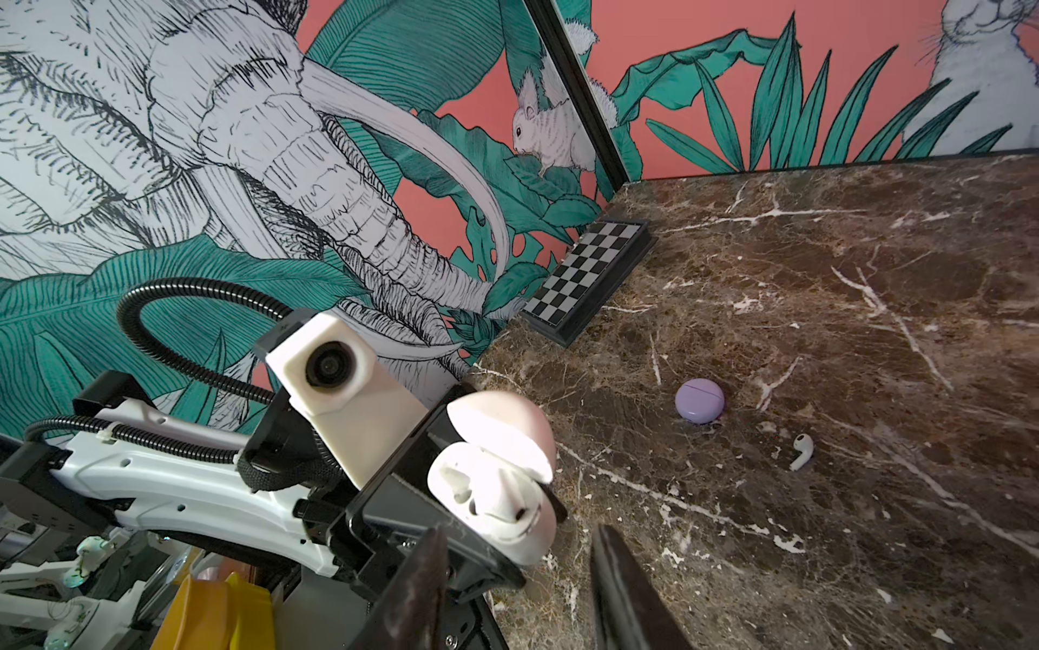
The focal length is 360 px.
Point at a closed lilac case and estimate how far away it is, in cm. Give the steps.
Position in the image: (699, 401)
Endpoints: (699, 378), (699, 424)
Size in pixels = 424 - 378 = 46 px
True size ~ 4.9 cm
Distance from the camera = focal length * true size / size in pixels = 360 * 4.9 / 46 = 38.3 cm
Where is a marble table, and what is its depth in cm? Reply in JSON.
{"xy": [843, 270], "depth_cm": 41.5}
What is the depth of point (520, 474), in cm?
11.7
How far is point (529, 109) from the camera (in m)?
0.728
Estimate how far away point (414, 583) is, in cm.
7.2
